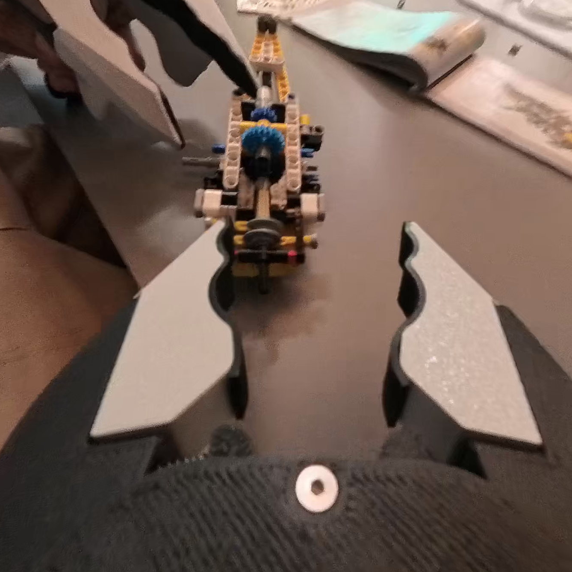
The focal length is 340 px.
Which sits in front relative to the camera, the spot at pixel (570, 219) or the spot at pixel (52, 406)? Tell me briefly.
It looks like the spot at pixel (52, 406) is nearer.

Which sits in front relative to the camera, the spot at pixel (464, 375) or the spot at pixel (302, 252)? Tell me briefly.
It looks like the spot at pixel (464, 375) is nearer.

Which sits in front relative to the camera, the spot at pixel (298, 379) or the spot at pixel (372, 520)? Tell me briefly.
It looks like the spot at pixel (372, 520) is nearer.

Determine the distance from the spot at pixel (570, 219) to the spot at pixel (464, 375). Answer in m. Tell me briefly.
About 0.237 metres apart.

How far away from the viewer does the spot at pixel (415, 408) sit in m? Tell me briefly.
It's 0.071 metres away.

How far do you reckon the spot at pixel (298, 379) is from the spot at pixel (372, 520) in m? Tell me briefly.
Close to 0.119 metres.

